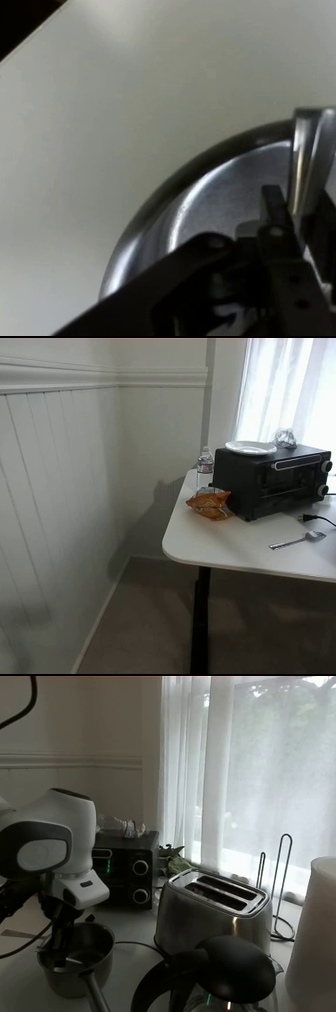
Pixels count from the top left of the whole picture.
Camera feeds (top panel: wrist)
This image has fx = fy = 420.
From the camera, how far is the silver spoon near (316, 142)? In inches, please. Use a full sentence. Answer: The silver spoon near (316, 142) lies at roughly 5.3 inches from the camera.
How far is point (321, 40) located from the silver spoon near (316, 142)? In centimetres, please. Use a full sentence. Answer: The real-world distance between point (321, 40) and the silver spoon near (316, 142) is approximately 8.5 centimetres.
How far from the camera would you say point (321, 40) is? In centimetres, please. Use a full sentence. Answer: From where the picture was taken, point (321, 40) is about 19.7 centimetres away.
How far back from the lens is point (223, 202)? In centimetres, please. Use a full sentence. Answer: Relative to the camera, point (223, 202) sits at a depth of 21.1 centimetres.
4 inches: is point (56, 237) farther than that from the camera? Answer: yes
